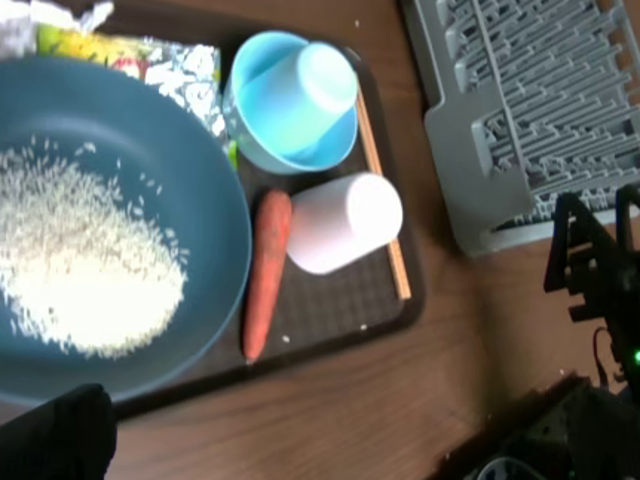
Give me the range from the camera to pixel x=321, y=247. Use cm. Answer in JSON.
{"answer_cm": 38.5}
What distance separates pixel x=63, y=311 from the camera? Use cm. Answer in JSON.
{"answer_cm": 30.3}
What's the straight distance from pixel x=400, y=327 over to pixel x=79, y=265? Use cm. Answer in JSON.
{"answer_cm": 28.6}
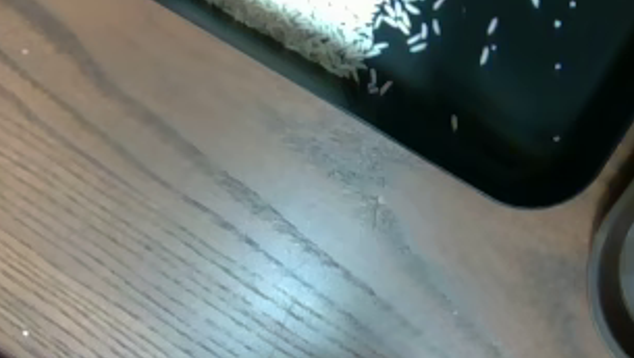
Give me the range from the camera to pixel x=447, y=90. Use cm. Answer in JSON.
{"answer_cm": 26.0}
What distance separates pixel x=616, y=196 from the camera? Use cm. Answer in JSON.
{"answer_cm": 25.5}
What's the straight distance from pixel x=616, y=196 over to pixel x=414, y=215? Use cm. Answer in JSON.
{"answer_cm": 7.6}
